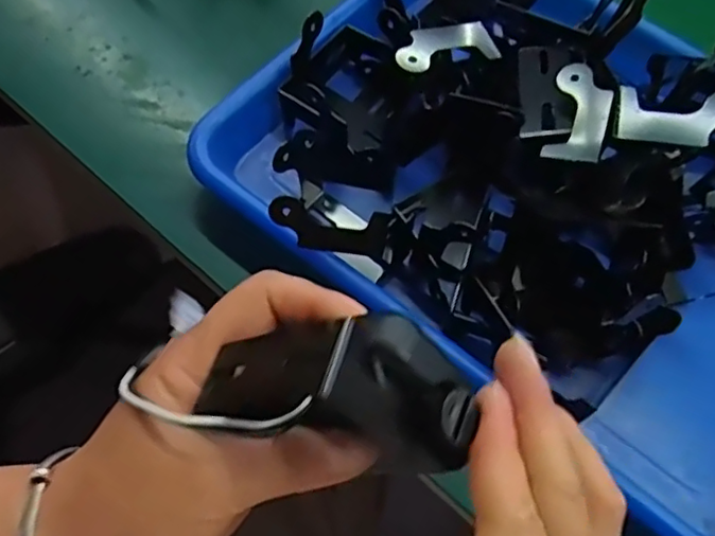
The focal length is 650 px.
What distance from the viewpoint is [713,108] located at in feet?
0.93

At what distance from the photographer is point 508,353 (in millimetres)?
212

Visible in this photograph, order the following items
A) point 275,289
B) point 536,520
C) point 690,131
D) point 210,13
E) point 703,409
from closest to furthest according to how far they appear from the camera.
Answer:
point 536,520
point 275,289
point 690,131
point 703,409
point 210,13

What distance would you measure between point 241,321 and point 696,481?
22.0cm

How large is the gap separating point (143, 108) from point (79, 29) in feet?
0.24

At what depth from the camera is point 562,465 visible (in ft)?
0.63

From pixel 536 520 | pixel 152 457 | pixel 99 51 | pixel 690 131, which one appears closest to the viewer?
pixel 536 520

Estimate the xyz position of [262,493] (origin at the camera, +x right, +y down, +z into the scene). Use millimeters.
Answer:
(-30, 72, 207)

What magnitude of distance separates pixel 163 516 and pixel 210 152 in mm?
185

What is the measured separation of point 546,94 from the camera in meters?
0.32

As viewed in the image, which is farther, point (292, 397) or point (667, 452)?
point (667, 452)

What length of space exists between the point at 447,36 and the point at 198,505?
0.764ft

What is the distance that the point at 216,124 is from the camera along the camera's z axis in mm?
328

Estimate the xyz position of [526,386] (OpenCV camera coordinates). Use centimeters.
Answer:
(5.3, 3.7, 20.4)

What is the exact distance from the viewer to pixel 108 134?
0.36 meters

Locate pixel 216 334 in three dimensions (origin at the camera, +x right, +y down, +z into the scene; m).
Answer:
(-0.047, 0.022, 0.218)

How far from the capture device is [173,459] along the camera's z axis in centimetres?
19.9

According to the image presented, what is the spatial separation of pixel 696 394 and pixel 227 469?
233mm

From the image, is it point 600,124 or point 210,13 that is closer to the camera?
point 600,124

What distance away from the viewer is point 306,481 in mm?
209

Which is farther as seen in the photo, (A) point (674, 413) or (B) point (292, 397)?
(A) point (674, 413)

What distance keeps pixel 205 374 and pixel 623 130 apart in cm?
20.6

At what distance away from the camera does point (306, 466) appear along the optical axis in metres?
0.21
